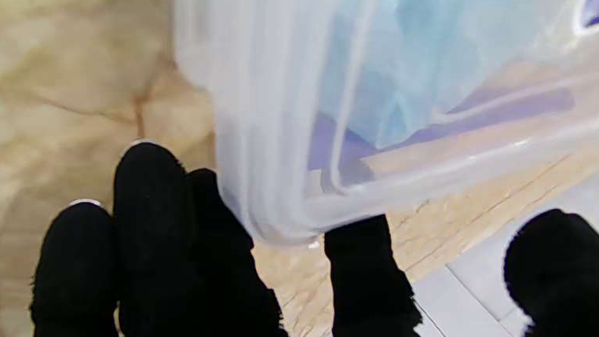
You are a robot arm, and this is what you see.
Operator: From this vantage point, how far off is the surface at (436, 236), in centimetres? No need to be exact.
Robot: 35
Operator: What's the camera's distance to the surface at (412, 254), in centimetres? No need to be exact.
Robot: 35
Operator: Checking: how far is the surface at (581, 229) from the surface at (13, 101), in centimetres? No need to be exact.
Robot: 15
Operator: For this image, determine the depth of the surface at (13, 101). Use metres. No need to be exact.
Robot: 0.12
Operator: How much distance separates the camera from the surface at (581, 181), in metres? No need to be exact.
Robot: 0.47
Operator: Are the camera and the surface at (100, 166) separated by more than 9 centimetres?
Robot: yes
